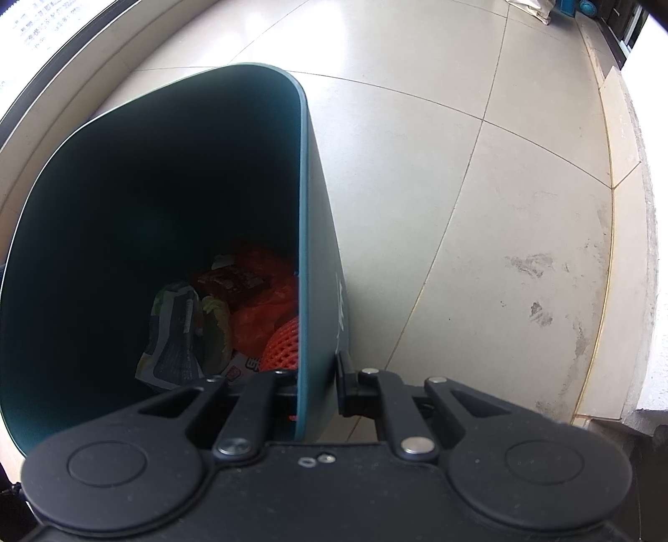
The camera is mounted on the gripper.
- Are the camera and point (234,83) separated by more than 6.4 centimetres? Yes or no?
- yes
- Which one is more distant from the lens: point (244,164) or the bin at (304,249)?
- point (244,164)
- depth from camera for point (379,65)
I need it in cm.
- 53.8 centimetres
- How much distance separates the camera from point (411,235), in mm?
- 422 millimetres
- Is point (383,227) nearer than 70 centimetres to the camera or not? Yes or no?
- yes
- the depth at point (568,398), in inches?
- 12.9 inches
